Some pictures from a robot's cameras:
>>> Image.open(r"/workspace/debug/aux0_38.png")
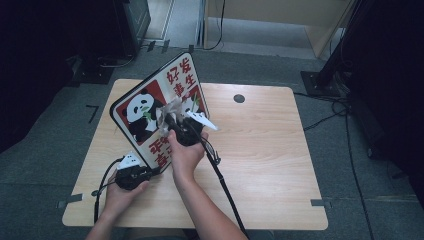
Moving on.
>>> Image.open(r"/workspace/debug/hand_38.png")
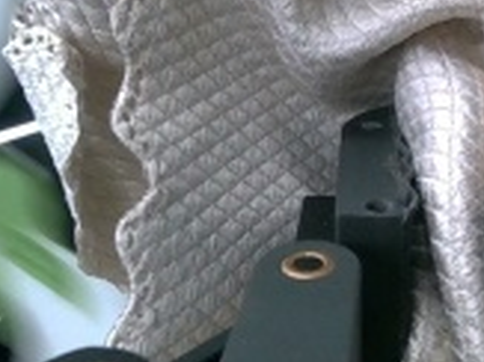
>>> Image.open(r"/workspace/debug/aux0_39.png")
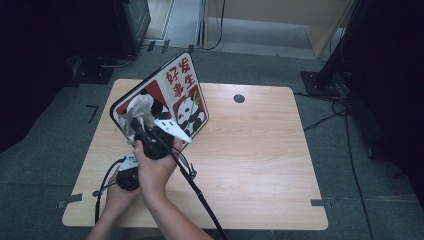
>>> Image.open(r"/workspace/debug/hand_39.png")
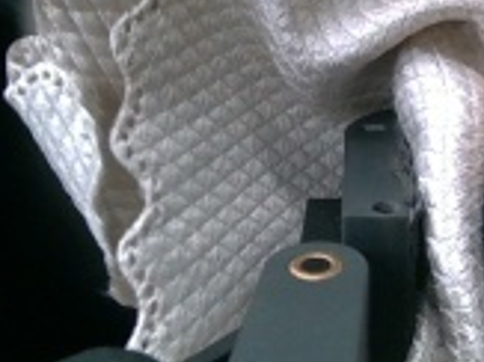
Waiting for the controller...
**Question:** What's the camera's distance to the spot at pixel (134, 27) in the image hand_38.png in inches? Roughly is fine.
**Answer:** 4 inches

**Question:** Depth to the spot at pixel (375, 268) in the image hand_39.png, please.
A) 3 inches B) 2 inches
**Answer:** A)

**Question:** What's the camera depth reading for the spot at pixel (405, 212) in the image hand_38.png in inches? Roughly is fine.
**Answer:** 3 inches

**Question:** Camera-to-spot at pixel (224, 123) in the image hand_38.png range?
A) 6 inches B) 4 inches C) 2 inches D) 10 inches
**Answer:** B)

